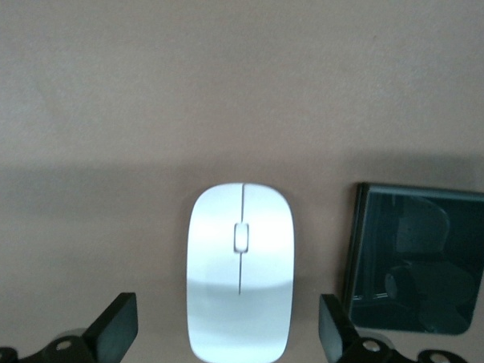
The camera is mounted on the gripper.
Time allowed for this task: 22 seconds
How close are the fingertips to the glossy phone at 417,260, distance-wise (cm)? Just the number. 10.7
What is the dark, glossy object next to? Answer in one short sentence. It is to the right of a white computer mouse.
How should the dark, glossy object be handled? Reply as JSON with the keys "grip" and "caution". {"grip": "hold gently by its edges", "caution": "avoid scratching or smudging the shiny surface"}
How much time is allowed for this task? 22 seconds
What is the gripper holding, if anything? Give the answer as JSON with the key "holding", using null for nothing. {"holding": null}
